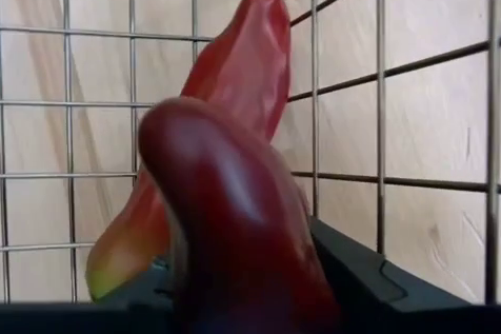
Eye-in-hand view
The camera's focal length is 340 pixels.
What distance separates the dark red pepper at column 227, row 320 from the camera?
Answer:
62 millimeters
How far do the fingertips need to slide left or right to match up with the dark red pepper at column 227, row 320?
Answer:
11 millimeters to the left
